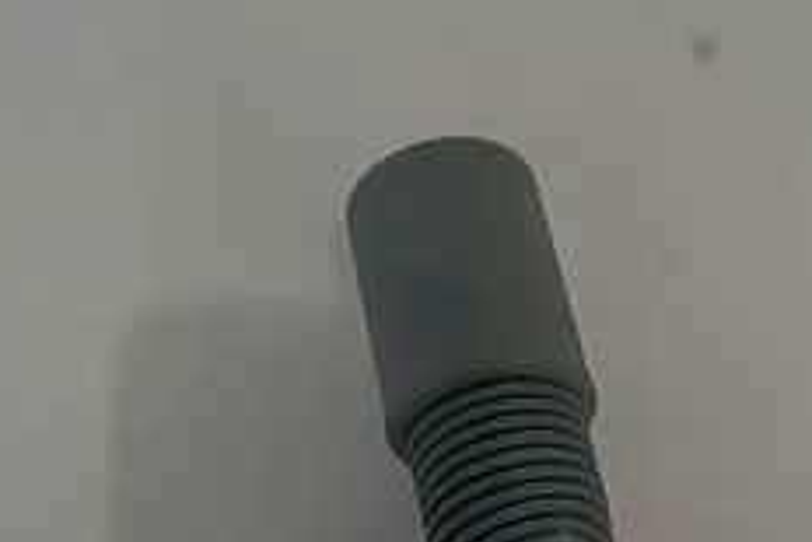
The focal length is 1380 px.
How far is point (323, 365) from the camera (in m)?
0.203
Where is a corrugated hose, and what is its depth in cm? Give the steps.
Position in the image: (537, 522)
Endpoints: (424, 536), (607, 505)
Apparent size = √((607 - 424)² + (536 - 505)²) = 186 px
Actual size ≈ 2.4 cm
Depth = focal length · actual size / apparent size = 1380 · 2.4 / 186 = 17.8 cm
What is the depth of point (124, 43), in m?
0.232
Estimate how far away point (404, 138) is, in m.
0.223
